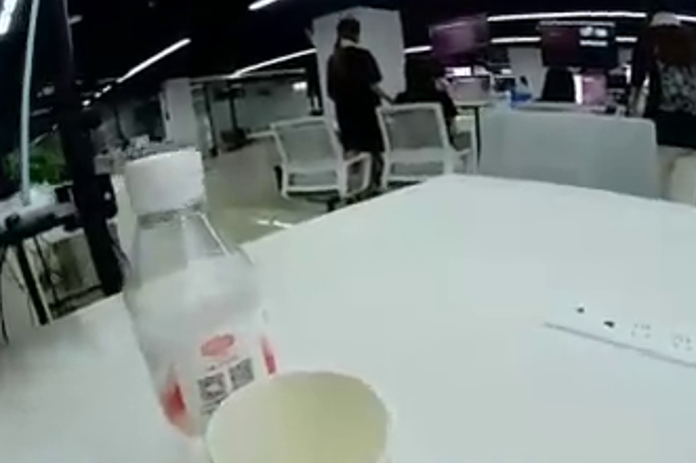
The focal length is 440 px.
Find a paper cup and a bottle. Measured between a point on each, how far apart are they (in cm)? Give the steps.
Paper cup: pixel (295, 443), depth ≈ 17.4 cm
Bottle: pixel (192, 291), depth ≈ 16.2 cm
Difference in the image plane ≈ 7.3 cm
Depth difference = 17.4 - 16.2 = 1.2 cm
Total distance = √(difference in the image plane² + depth difference²) = √(7.3² + 1.2²) = 7.4 cm
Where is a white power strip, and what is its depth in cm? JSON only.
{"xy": [682, 348], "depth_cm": 26.3}
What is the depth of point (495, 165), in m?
0.976
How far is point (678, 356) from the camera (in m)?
0.255
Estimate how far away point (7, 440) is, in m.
0.280
